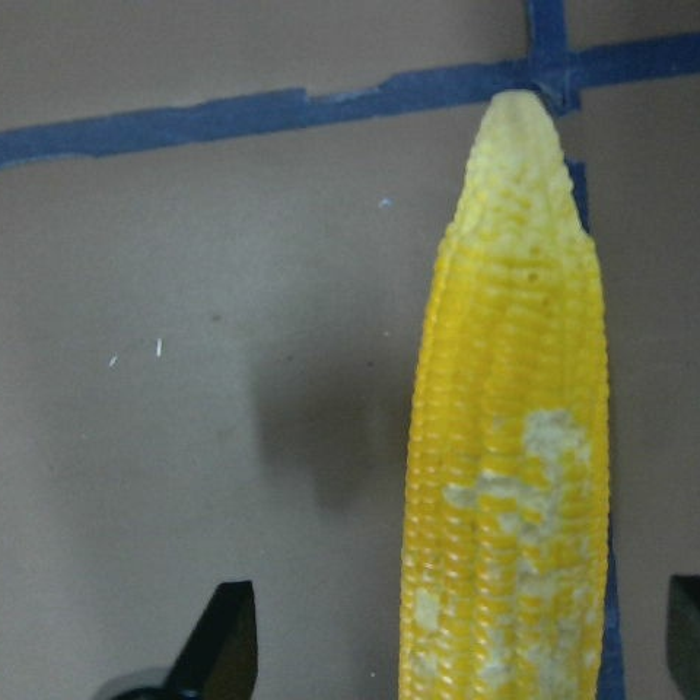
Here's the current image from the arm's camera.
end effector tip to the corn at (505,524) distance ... 3.1 cm
